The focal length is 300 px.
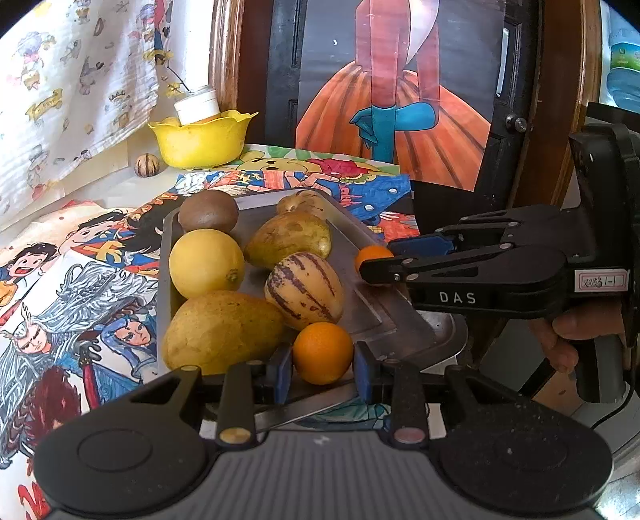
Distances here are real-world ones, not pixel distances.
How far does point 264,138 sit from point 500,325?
953 mm

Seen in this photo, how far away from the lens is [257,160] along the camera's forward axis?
570 mm

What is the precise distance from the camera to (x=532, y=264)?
0.374 ft

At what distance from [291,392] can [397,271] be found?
9.8 cm

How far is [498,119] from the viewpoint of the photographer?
71.0 centimetres

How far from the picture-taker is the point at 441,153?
0.804m

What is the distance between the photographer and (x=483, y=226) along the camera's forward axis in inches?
7.32

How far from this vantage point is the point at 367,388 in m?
0.102

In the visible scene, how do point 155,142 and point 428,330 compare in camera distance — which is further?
point 155,142

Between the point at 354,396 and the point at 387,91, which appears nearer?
the point at 354,396

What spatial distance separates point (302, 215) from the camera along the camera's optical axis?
22.9 centimetres

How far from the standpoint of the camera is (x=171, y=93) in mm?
464

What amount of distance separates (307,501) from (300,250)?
0.620 ft

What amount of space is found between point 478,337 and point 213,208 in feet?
3.324

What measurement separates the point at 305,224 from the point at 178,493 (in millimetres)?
202

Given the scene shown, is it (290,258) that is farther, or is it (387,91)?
(387,91)

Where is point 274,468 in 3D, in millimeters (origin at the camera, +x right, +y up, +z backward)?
(-9, -37, -49)

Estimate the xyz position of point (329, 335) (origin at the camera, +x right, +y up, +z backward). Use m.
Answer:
(0.003, -0.029, -0.145)

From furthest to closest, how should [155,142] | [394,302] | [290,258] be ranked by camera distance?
[155,142]
[394,302]
[290,258]

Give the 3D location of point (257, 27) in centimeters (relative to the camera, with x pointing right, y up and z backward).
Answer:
(-16.8, 64.0, -54.2)

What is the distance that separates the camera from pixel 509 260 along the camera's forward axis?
126mm

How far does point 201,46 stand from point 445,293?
2.442 feet

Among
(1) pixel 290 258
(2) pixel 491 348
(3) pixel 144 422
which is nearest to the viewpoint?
(3) pixel 144 422
